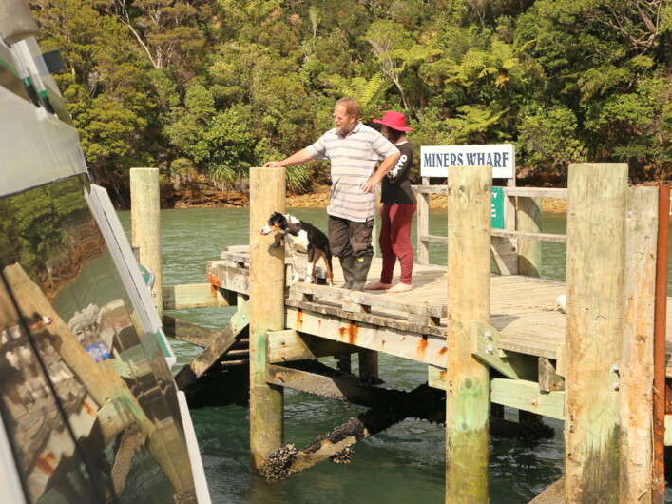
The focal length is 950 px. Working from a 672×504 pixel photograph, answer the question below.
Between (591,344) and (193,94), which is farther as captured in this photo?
(193,94)

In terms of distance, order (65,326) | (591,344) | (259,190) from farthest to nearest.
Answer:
(259,190) > (591,344) > (65,326)

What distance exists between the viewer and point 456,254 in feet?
17.7

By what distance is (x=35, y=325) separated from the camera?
1.54 metres

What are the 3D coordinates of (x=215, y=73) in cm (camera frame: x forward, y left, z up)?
(4165, 530, 782)

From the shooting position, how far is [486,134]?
128ft

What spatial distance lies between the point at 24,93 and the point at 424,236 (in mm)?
6816

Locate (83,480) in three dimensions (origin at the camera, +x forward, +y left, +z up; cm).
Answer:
(152, 41, -37)

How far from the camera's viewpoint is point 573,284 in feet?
15.5

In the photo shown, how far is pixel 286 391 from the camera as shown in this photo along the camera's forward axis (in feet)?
36.7

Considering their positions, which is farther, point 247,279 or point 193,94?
point 193,94

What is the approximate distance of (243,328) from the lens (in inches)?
311

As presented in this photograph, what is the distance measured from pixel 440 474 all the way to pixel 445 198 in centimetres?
2801

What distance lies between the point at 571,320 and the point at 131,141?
36.3 m

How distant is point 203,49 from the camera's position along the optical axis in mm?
45027

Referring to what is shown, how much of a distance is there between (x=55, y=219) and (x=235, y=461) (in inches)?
260

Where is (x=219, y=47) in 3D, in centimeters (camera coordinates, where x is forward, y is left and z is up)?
(4573, 563, 987)

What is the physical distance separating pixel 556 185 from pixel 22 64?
36.1 meters

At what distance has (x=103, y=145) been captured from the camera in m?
37.7

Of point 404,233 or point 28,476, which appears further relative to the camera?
point 404,233

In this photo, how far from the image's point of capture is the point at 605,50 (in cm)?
3460

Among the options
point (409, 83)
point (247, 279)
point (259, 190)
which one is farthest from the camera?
point (409, 83)

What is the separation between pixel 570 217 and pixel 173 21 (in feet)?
140
